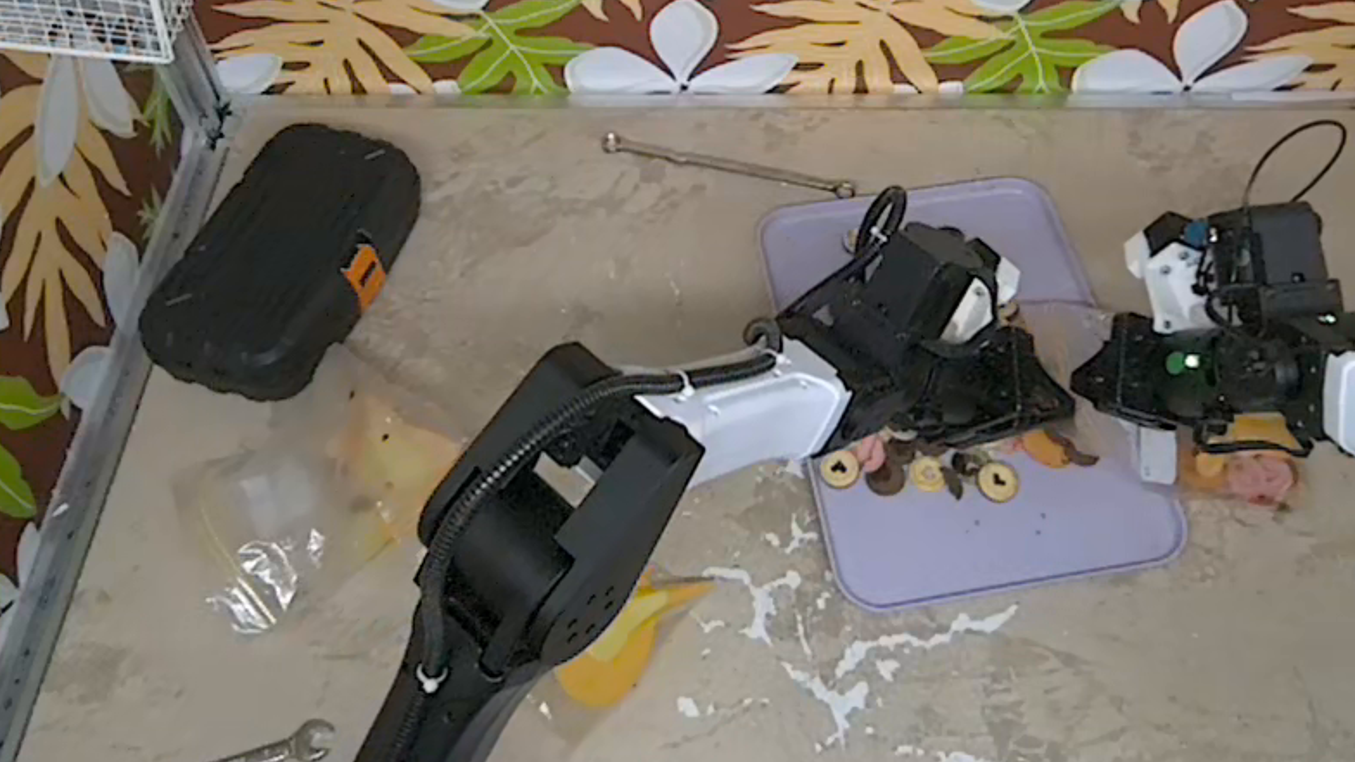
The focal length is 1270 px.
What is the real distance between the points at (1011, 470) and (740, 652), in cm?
24.8
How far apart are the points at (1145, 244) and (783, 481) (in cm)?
32.3
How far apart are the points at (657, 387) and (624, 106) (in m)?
0.675
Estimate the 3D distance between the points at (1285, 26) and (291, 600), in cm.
99.7
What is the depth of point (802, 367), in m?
0.745
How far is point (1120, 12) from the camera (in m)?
1.197
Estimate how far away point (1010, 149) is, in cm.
120.6
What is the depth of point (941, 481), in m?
0.970
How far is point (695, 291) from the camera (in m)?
1.095
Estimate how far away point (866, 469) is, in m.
0.969
